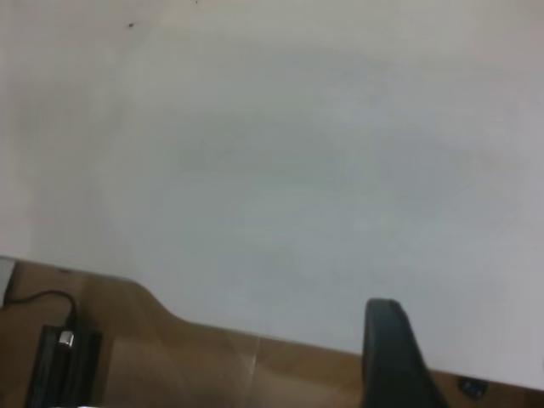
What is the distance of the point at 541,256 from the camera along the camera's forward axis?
416mm

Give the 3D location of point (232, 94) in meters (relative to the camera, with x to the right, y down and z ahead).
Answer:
(-0.033, -0.107, 0.485)

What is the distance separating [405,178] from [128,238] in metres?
0.24

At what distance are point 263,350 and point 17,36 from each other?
100.4 centimetres

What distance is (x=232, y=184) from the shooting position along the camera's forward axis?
1.495ft

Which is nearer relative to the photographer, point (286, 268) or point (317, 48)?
point (286, 268)

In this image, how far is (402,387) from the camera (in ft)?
0.29

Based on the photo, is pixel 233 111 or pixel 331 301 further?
pixel 233 111

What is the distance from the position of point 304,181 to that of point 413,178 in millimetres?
93

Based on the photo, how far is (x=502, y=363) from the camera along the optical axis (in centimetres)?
39.3

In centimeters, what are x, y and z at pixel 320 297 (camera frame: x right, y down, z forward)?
(4.3, 7.2, 41.8)

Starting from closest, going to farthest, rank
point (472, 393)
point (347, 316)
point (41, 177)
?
1. point (347, 316)
2. point (41, 177)
3. point (472, 393)

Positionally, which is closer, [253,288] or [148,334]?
[253,288]

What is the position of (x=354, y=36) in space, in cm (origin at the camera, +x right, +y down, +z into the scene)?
(8.2, -16.3, 49.4)

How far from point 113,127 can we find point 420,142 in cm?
27.9

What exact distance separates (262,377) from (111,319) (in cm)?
43.2

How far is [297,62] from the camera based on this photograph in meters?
0.49

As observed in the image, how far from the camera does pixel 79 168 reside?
1.548 feet

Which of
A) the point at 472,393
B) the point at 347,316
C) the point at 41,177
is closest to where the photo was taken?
the point at 347,316

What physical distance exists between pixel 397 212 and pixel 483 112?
122 millimetres

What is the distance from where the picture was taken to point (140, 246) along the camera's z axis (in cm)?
44.4

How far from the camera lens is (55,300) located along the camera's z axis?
1.42 metres

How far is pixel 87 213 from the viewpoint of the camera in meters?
0.46
